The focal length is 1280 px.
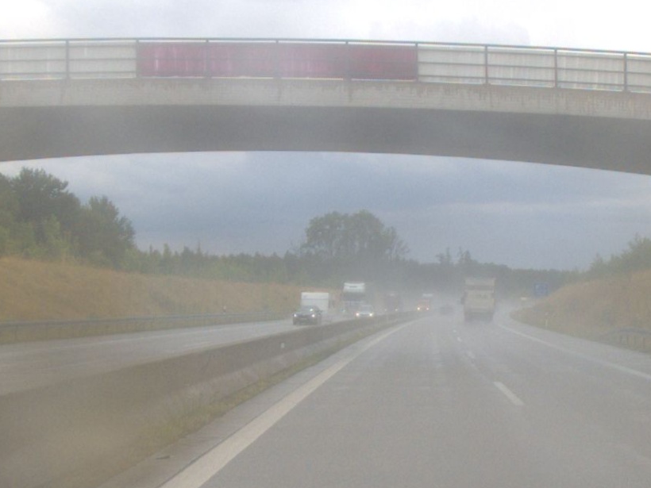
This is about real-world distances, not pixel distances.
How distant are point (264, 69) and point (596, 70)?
372 inches

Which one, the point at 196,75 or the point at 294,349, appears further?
the point at 196,75

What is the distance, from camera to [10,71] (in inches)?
1483

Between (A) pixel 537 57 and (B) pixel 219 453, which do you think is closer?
(B) pixel 219 453

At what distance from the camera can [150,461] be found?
1301 centimetres

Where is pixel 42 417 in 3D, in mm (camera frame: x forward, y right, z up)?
(11081, -2387, -1410)

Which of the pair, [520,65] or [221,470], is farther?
[520,65]

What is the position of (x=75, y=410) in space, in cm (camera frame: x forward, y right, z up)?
(1200, -229, -146)

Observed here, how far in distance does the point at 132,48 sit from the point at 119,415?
2508cm

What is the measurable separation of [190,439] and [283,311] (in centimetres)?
1517

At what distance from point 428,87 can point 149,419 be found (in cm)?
2324

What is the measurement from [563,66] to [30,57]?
1512cm

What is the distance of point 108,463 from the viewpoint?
12.5m

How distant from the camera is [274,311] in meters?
30.3

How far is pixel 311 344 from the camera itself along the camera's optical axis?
30.1 meters

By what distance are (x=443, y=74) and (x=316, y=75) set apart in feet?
11.8

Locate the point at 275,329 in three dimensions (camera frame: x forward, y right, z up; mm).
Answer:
(30165, -1173, -1921)

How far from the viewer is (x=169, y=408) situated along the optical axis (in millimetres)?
15827

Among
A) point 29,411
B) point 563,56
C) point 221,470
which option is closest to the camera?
point 29,411

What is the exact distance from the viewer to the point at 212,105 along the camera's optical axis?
36.9m

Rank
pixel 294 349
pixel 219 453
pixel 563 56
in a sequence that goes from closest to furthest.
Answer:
pixel 219 453 < pixel 294 349 < pixel 563 56

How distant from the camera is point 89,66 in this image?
3746 centimetres

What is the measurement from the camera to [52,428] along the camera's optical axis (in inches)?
442
